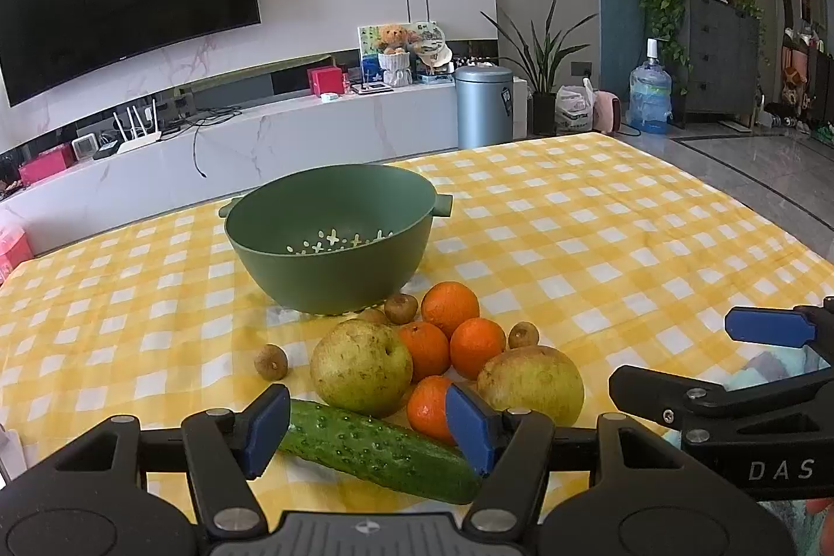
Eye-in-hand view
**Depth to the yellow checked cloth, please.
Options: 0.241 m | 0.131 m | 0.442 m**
0.442 m

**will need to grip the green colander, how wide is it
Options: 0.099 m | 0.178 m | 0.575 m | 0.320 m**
0.178 m

